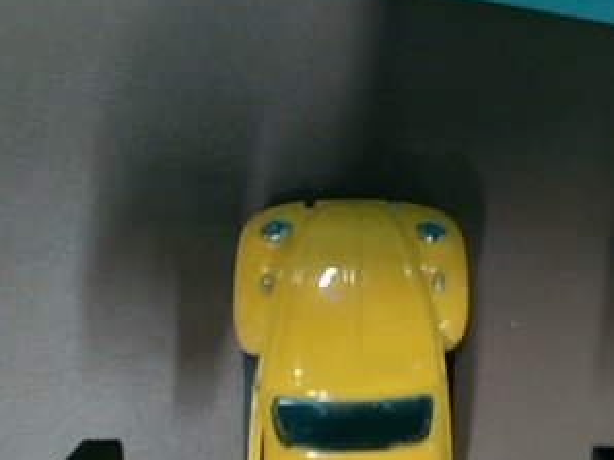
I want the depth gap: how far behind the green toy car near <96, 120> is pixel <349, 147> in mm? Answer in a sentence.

I can't find the green toy car in this picture.

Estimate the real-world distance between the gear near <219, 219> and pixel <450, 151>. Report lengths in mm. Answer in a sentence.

I can't answer that: there isn't a gear in the photo.

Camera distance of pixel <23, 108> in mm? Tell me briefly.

173 millimeters from the camera.

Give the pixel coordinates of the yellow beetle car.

<349, 450>

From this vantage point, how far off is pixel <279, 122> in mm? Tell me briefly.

Roughly 172 millimeters from the viewpoint.

